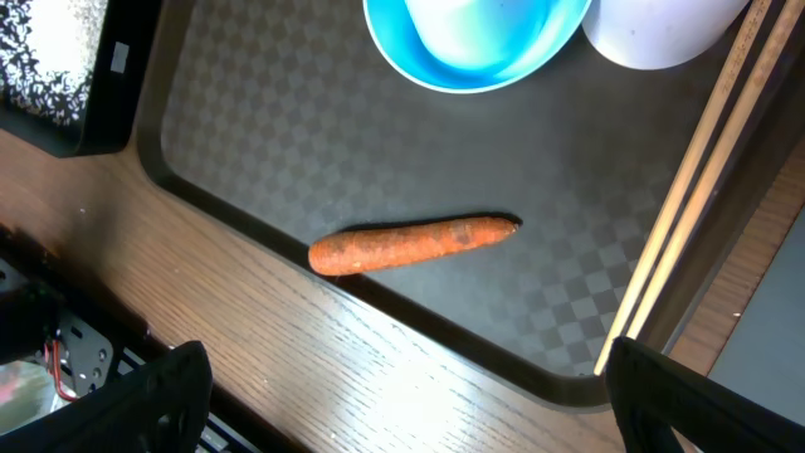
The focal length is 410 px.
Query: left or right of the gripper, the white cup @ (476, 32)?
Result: Right.
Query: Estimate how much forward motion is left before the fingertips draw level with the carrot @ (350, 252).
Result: 15.6 cm.
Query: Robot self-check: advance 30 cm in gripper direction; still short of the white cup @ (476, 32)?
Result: No.
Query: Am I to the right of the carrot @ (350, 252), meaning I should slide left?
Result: Yes.
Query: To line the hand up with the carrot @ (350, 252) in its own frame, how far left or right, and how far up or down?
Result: 3.2 cm left; 5.2 cm down.
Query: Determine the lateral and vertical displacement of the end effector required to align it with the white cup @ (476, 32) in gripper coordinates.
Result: 3.7 cm right; 7.4 cm up.
